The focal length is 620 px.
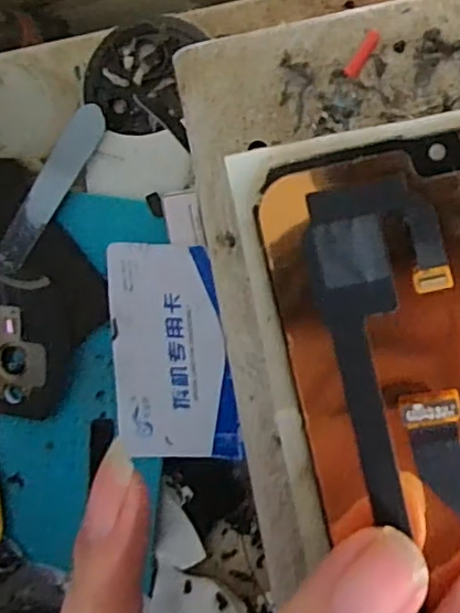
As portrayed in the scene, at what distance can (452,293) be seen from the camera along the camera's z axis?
23.9 cm

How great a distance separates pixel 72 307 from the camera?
25.2 cm

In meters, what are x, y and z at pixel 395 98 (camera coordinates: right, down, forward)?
(0.042, -0.053, 0.147)

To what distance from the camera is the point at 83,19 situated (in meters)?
0.37

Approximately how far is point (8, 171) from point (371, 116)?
0.501ft

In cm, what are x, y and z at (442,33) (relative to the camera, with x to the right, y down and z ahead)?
(5.2, -6.7, 13.9)

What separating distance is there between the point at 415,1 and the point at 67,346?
183 millimetres

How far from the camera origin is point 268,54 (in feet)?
0.50

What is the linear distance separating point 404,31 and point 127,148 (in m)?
0.13

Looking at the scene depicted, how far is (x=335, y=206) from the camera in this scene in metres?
0.10

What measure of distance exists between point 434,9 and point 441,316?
130mm

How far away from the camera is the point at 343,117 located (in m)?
0.15

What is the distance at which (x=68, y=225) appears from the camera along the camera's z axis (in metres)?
0.25

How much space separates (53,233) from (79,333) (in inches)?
1.59

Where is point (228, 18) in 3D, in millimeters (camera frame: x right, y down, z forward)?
(0, -112, 228)

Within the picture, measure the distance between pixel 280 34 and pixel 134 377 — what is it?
14.9 cm

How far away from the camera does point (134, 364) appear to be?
0.25 m

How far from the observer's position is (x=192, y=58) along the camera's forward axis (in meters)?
0.16
